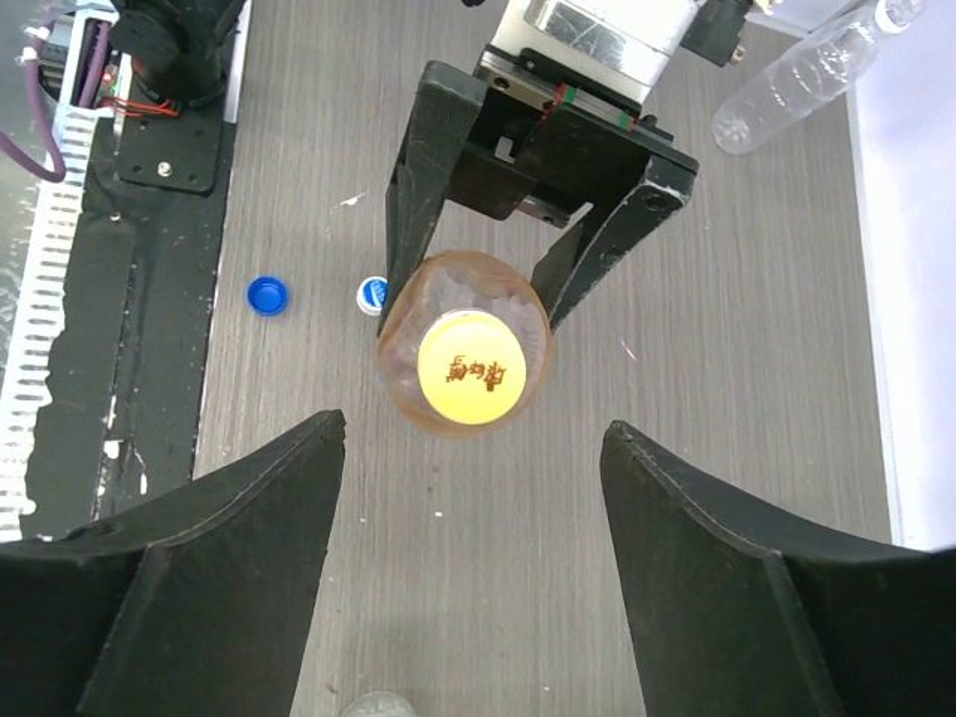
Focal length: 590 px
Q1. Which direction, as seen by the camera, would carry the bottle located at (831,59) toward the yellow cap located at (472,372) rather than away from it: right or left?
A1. left

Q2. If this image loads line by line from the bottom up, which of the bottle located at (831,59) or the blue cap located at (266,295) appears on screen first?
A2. the blue cap

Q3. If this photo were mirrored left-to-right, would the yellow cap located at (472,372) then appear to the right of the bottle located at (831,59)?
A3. yes

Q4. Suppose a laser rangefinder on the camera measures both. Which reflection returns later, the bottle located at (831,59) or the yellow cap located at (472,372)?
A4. the bottle

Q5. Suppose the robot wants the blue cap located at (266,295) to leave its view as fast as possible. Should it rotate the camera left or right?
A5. right

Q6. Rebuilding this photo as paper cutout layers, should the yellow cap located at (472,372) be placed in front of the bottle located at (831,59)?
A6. yes

